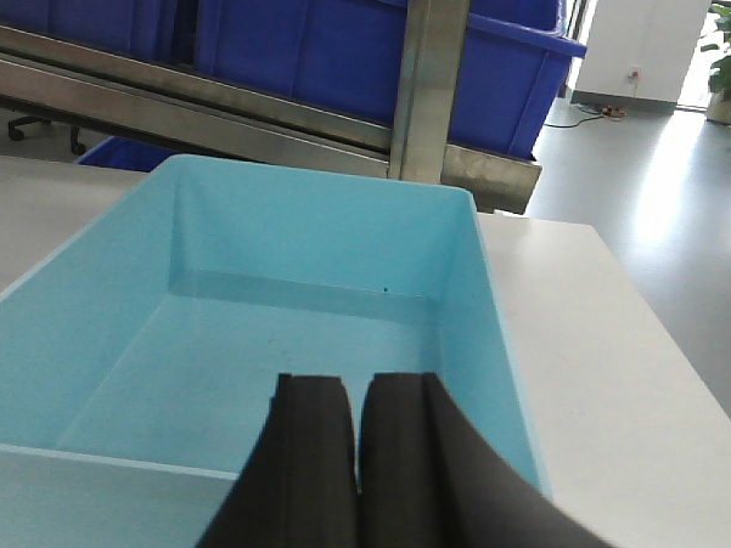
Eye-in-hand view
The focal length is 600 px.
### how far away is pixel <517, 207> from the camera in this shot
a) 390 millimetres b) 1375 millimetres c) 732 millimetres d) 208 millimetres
c) 732 millimetres

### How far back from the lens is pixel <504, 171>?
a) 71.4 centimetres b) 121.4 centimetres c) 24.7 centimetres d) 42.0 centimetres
a) 71.4 centimetres

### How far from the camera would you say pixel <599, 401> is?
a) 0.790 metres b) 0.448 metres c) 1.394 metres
b) 0.448 metres

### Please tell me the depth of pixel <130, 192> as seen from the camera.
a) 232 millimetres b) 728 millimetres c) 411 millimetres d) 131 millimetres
c) 411 millimetres

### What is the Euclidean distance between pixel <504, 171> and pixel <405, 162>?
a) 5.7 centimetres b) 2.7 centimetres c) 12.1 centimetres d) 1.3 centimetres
c) 12.1 centimetres

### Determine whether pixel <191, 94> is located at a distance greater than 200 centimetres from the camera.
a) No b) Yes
a) No

